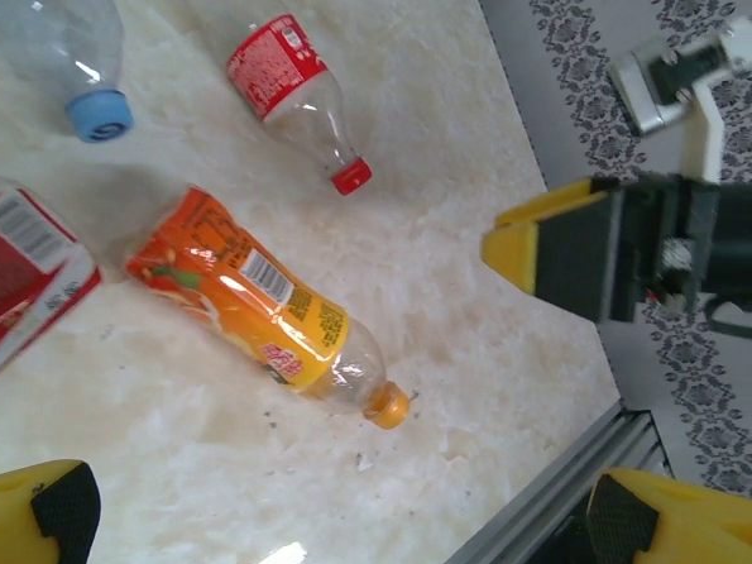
The approach-axis offset between the TCP and the red label at pixel (0, 285) is 10.6 centimetres.
The lateral move that lines the hand up with the red label at pixel (0, 285) is 13.3 centimetres left.
